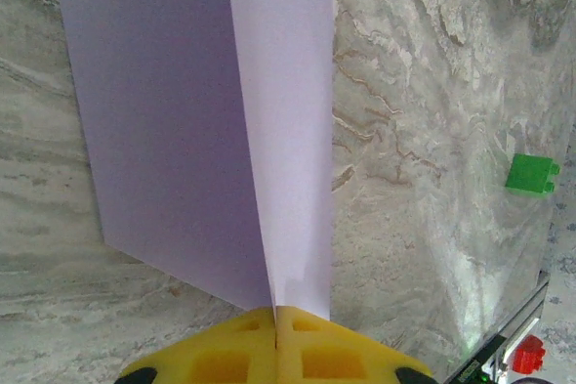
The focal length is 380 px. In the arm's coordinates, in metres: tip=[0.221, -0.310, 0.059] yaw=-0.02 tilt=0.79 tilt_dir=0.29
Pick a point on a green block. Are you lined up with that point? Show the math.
Green block: at (531, 173)
Going straight down, the gripper lands at: (178, 271)
Error right in the image ≈ 0.327 m
Error up in the image ≈ -0.009 m (measured parallel to the ground, though from here the point appears above the landing spot)
Image right, in the arm's axes = (cos(yaw), sin(yaw)) = (cos(-0.02), sin(-0.02)) = (1.000, -0.020)
Image up, in the arm's axes = (-sin(yaw), cos(yaw)) = (0.020, 1.000)
Move = error right × image right + error up × image up = 0.327 × (1.000, -0.020) + (-0.009) × (0.020, 1.000) = (0.327, -0.016) m
Target = tip + move = (0.221, -0.310) + (0.327, -0.016) = (0.548, -0.326) m
Length of the move = √(0.327² + (-0.016)²) = 0.327 m
Lined up (within 0.02 m)? 0.327 ≥ 0.02, so no
